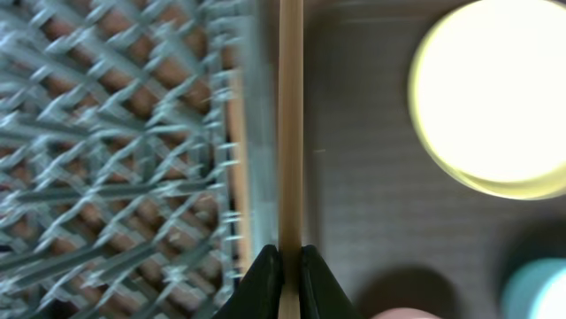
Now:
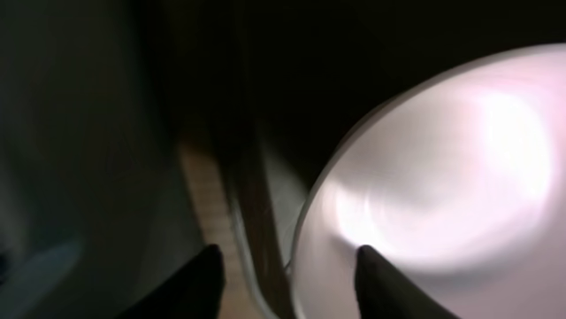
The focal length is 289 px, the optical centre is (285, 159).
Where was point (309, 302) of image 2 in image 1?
out of view
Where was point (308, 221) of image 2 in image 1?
out of view
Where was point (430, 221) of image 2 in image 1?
out of view
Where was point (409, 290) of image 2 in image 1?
on the gripper
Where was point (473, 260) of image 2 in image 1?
out of view
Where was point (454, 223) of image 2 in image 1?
out of view
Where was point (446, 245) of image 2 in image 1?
out of view
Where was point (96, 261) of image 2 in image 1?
out of view
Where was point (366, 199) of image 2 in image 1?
out of view
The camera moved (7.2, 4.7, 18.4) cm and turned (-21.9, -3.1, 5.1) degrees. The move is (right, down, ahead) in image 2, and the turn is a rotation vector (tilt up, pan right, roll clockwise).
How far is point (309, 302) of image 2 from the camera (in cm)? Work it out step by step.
Same point in image 1: out of view, so can't triangulate
Depth ≈ 11.5 cm
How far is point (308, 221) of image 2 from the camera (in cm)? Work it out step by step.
Same point in image 1: out of view, so can't triangulate
Depth ≈ 11.5 cm
